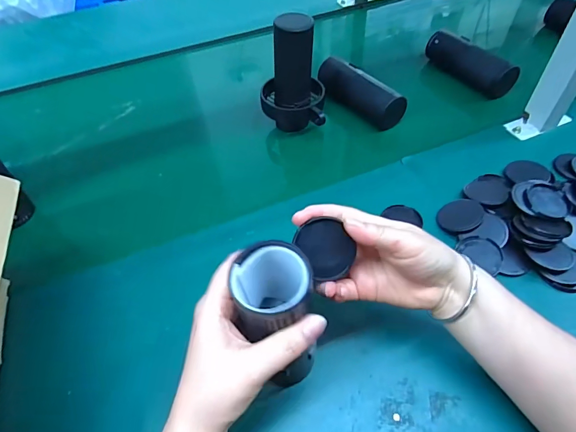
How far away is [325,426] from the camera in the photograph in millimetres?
328

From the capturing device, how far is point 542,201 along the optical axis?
435mm

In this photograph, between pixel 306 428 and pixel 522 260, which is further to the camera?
pixel 522 260

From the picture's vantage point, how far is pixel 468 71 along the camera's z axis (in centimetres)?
65.1

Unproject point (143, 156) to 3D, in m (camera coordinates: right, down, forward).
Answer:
(-0.238, -0.098, 0.607)

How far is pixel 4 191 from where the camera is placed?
31.6 centimetres

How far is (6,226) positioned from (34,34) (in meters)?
0.825

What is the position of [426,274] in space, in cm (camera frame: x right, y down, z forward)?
(10.9, 4.6, 29.2)

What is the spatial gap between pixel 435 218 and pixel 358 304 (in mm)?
159

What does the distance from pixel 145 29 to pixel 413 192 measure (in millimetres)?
735

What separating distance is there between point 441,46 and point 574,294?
487mm

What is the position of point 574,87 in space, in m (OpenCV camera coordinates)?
(0.388, -0.174, 0.500)

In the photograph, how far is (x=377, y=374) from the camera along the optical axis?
35.3cm

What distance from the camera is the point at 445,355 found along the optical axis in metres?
0.360

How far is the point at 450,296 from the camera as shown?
0.310 m

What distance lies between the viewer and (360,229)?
0.284m

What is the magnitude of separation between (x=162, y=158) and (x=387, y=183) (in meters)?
0.364

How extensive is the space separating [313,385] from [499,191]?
33.0 cm

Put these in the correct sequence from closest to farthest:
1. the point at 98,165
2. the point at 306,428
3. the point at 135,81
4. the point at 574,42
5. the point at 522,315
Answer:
1. the point at 522,315
2. the point at 306,428
3. the point at 574,42
4. the point at 98,165
5. the point at 135,81

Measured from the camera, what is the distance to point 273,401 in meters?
0.345

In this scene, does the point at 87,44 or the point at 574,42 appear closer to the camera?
the point at 574,42

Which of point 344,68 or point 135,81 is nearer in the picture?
point 344,68

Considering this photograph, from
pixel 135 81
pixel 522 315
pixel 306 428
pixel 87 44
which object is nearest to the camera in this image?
pixel 522 315
